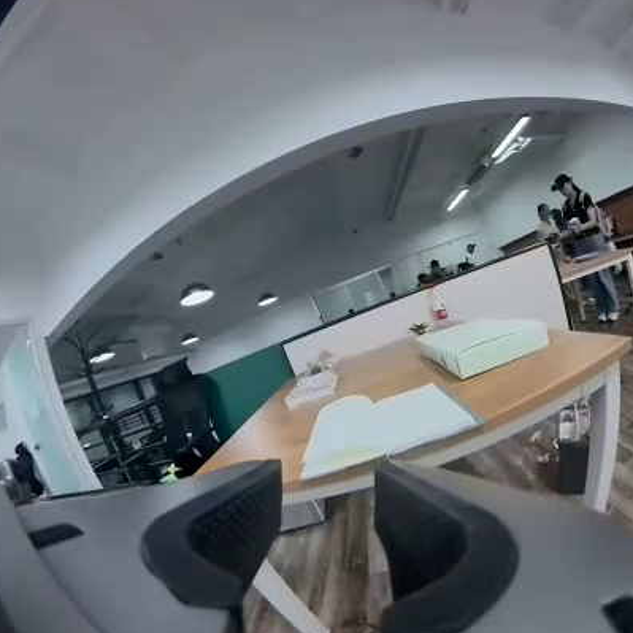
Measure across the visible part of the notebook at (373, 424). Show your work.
True size ~ 28.7 cm
Edge pixels: (307, 444), (454, 401)
Size in the image = sqrt((454 - 307)**2 + (444 - 401)**2) = 153 px
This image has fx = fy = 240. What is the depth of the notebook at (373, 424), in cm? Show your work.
Depth = focal length * true size / size in the image = 240 * 28.7 / 153 = 45.0 cm
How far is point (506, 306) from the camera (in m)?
1.173
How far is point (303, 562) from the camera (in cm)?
88.7
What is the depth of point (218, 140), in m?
1.357
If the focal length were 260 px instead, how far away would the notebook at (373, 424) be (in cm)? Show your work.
Depth = focal length * true size / size in the image = 260 * 28.7 / 153 = 48.8 cm
